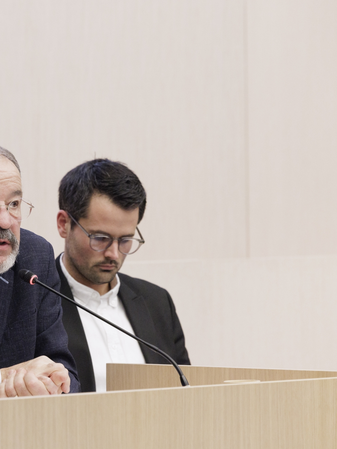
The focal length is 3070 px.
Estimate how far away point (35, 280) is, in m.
5.22
